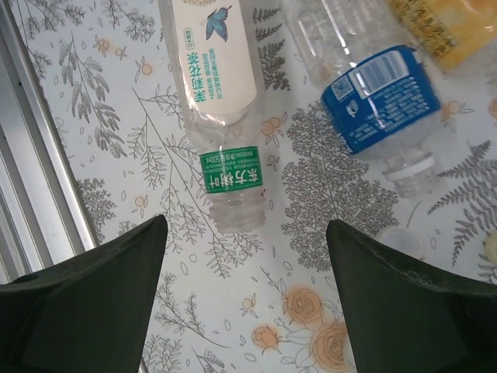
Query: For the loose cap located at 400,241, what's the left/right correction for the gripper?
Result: Measured sideways from the fingers, the position of the loose cap located at 400,241 is 11.7 centimetres to the right.
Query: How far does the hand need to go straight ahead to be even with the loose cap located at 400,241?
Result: The forward distance from the fingertips along the approach axis to the loose cap located at 400,241 is 3.7 centimetres.
